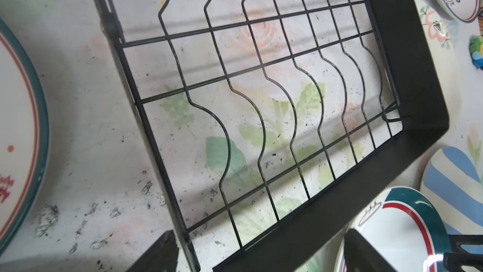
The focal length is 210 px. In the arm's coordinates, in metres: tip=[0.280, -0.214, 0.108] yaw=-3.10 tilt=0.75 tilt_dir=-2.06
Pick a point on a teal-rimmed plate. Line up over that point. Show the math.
Teal-rimmed plate: at (13, 91)
Where the gripper would land: (211, 205)
Gap right in the image ≈ -0.121 m
Gap up in the image ≈ 0.071 m
Image right, in the arm's axes = (cos(yaw), sin(yaw)) = (cos(-3.10), sin(-3.10)) = (-0.999, -0.042)
Image up, in the arm's axes = (-sin(yaw), cos(yaw)) = (0.042, -0.999)
Move = gap right × image right + gap up × image up = -0.121 × (-0.999, -0.042) + 0.071 × (0.042, -0.999) = (0.124, -0.066) m
New position = tip + move = (0.280, -0.214) + (0.124, -0.066) = (0.404, -0.280) m
Length of the move = √(0.124² + (-0.066)²) = 0.140 m
Lined up before the move (within 0.02 m)? 0.140 ≥ 0.02, so no
